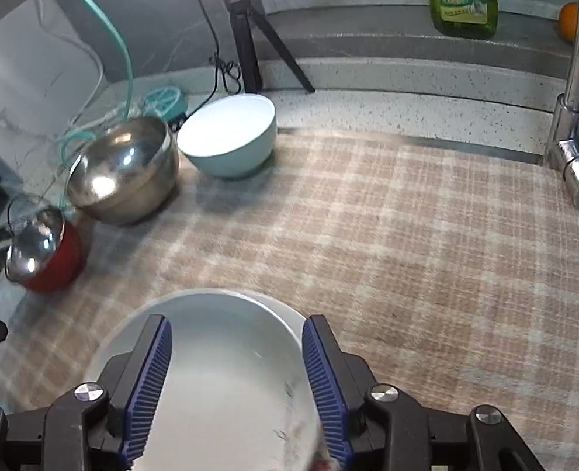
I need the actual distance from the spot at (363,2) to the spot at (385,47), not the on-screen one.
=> Approximately 4.9in
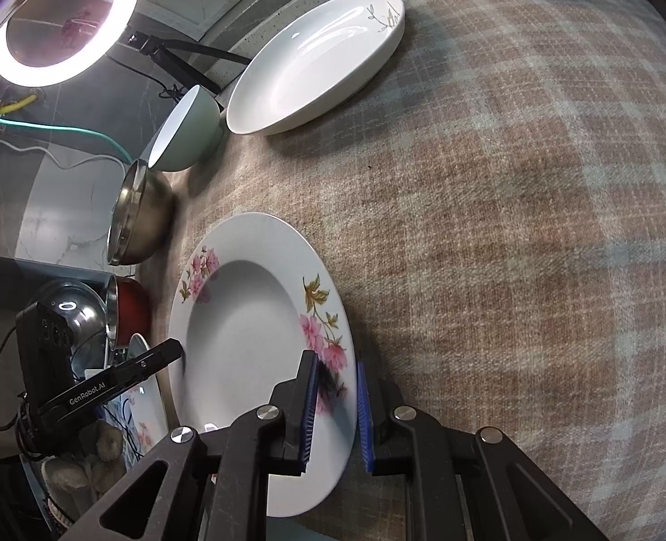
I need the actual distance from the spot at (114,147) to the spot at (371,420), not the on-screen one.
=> Approximately 30.5in
